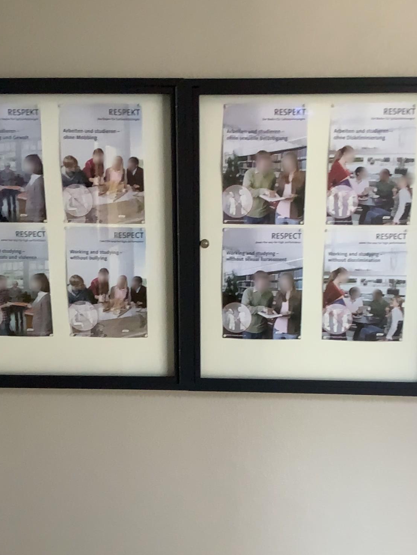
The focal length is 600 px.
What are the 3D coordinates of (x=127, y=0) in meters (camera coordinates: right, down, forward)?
(-0.28, -0.96, 2.11)

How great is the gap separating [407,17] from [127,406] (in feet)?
5.69

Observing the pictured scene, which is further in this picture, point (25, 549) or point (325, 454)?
point (25, 549)

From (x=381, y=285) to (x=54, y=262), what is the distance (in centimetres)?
122

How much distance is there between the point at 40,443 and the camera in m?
2.39

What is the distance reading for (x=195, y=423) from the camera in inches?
91.7

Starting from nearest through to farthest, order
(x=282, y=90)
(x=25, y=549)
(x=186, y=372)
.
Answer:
(x=282, y=90), (x=186, y=372), (x=25, y=549)

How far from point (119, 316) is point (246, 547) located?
1.07m

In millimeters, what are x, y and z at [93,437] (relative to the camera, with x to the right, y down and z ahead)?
(-454, 634, 2370)

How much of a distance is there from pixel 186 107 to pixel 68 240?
0.65 meters

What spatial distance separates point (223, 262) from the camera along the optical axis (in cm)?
222

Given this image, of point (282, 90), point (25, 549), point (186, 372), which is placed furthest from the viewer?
point (25, 549)

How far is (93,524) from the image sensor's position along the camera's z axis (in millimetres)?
2422

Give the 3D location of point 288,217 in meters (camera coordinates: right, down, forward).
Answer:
(0.29, -0.22, 2.18)

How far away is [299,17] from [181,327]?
3.85ft

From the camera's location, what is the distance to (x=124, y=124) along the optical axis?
218 cm

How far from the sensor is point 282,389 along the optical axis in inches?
89.6

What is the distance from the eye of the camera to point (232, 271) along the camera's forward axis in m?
2.22

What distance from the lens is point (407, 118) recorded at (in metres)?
2.08

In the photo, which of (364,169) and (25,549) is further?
(25,549)

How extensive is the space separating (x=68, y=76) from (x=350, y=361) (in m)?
1.46

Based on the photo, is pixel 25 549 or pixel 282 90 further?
pixel 25 549

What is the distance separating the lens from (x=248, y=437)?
7.60ft
